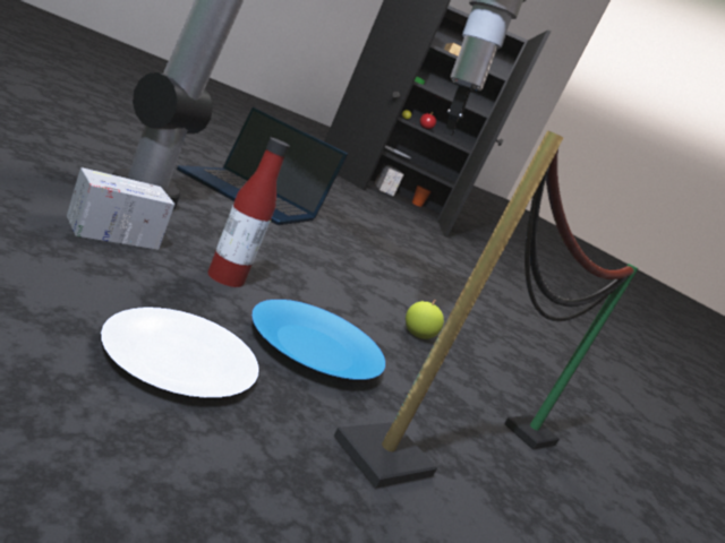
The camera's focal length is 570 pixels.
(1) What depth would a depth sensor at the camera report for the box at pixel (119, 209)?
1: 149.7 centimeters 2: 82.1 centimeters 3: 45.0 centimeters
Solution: 2
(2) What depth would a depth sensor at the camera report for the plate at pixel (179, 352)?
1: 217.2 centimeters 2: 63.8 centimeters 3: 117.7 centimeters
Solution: 2
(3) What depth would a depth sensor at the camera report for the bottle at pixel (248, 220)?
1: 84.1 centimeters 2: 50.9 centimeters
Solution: 1
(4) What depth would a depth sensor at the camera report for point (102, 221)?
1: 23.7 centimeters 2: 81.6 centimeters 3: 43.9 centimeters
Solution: 2
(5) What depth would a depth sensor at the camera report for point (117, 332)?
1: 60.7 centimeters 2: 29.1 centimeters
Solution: 1
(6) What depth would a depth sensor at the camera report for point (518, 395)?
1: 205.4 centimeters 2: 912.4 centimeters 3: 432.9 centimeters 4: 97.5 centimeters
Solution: 4
